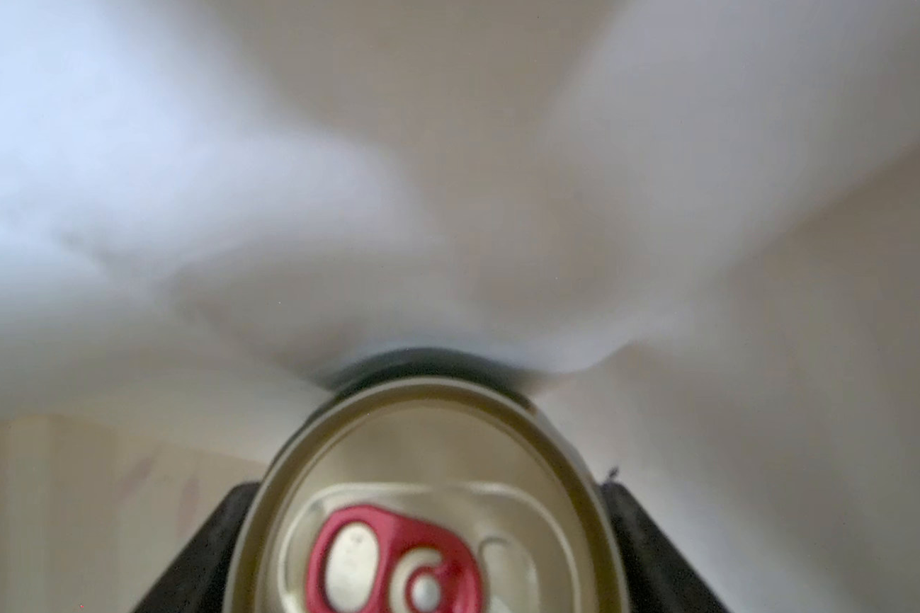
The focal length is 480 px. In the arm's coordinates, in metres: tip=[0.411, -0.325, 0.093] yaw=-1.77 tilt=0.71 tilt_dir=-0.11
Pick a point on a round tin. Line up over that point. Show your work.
Round tin: pixel (425, 568)
Where the gripper would land: (430, 520)
Offset right in the image ≈ 0.000 m
Offset up in the image ≈ -0.002 m
Image right, in the arm's axes = (cos(yaw), sin(yaw)) = (cos(-1.77), sin(-1.77)) = (-0.198, -0.980)
Image up, in the arm's axes = (-sin(yaw), cos(yaw)) = (0.980, -0.198)
Move = offset right × image right + offset up × image up = 0.000 × (-0.198, -0.980) + (-0.002) × (0.980, -0.198) = (-0.002, 0.000) m
Target = tip + move = (0.411, -0.325) + (-0.002, 0.000) = (0.409, -0.325) m
Length of the move = √((-0.002)² + 0.000²) = 0.002 m
Lined up before moving (within 0.02 m)? 0.002 < 0.02, so yes
